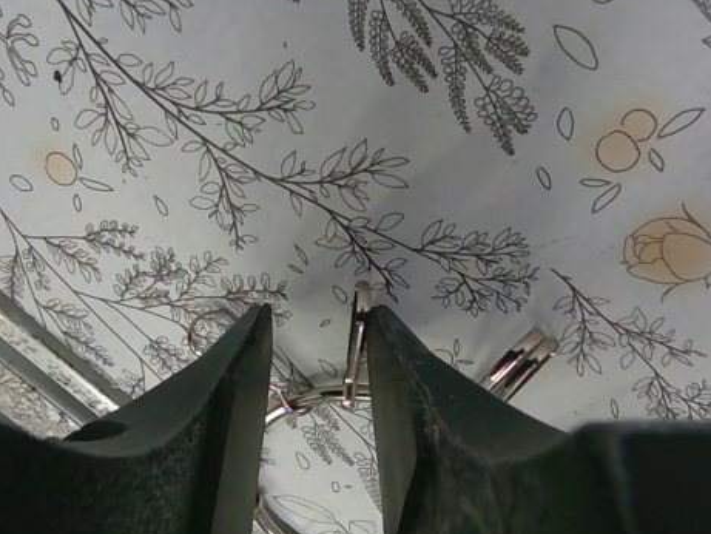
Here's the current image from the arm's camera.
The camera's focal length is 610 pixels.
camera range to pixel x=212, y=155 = 13.9 cm.
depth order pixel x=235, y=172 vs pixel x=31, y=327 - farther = Pixel x=31, y=327.
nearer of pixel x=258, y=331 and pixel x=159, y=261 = Pixel x=258, y=331.
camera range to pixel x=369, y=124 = 12.9 cm.
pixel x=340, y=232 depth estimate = 14.3 cm.
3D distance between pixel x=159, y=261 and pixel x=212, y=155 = 3.5 cm.
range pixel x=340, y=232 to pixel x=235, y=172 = 2.8 cm.
